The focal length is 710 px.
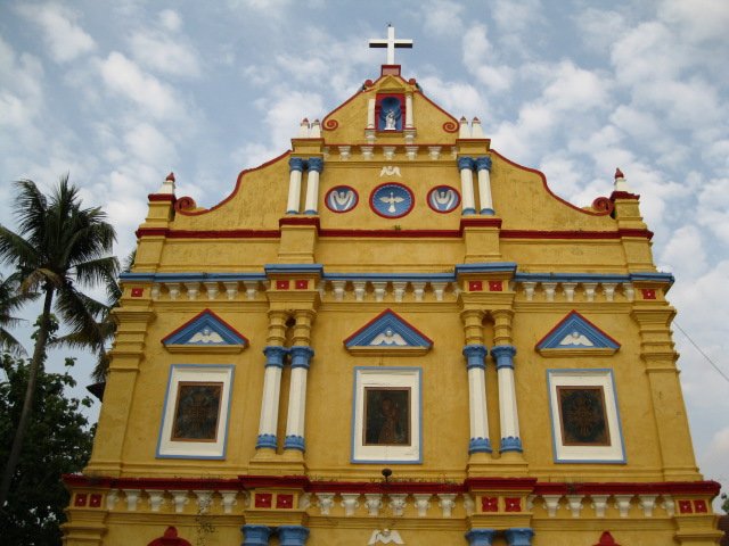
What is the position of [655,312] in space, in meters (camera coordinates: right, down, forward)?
(5.56, 0.75, 13.53)

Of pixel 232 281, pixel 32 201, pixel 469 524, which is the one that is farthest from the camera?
pixel 32 201

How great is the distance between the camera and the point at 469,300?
13.6 m

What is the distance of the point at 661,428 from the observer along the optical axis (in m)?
12.5

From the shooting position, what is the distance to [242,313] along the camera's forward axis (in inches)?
553

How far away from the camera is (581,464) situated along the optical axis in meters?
12.3

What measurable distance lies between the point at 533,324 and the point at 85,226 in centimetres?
1117

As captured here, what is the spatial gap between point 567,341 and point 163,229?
28.1 feet

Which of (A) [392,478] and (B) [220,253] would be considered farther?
(B) [220,253]

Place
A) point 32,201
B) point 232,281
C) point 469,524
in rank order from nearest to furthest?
point 469,524 → point 232,281 → point 32,201

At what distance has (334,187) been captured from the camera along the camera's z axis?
15.8m

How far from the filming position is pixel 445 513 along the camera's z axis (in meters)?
11.9

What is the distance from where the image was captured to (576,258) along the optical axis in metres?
14.5

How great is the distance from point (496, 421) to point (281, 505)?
4018mm

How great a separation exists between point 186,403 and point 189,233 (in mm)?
3754

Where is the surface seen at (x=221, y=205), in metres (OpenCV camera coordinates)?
(-3.16, -1.50, 15.66)

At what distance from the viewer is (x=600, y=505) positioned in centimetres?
1184

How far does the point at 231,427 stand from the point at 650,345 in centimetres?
793

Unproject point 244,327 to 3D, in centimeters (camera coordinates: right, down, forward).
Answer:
(-236, 106, 1388)

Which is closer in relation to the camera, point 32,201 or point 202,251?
point 202,251

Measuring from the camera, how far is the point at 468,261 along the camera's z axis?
46.3ft

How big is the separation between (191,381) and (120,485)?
2.21 meters
